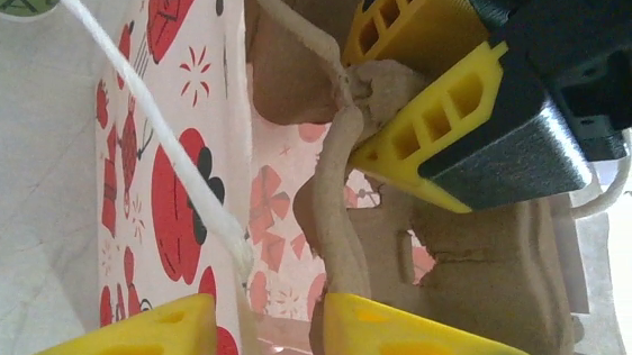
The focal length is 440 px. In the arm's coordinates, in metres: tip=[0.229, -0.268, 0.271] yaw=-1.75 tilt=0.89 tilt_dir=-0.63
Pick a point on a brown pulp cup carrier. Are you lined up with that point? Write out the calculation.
Brown pulp cup carrier: at (493, 284)
Going straight down, the gripper lands at: (102, 304)
Error right in the picture ≈ 0.099 m
Error up in the picture ≈ 0.007 m
Picture right, in the arm's axes = (cos(yaw), sin(yaw)) = (cos(-1.75), sin(-1.75)) = (-0.178, -0.984)
Picture up, in the arm's axes = (-sin(yaw), cos(yaw)) = (0.984, -0.178)
Move = error right × picture right + error up × picture up = 0.099 × (-0.178, -0.984) + 0.007 × (0.984, -0.178) = (-0.011, -0.099) m
New position = tip + move = (0.229, -0.268) + (-0.011, -0.099) = (0.218, -0.367) m
Distance to move = √((-0.011)² + (-0.099)²) = 0.100 m
Lined up (within 0.02 m)? 0.100 ≥ 0.02, so no
